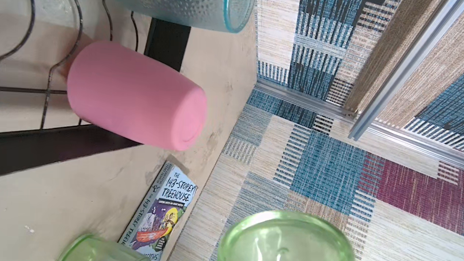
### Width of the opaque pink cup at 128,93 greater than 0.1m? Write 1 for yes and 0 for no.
0

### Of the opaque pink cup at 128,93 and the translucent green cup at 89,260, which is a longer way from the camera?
The translucent green cup

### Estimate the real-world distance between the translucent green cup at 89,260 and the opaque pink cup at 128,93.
0.223m

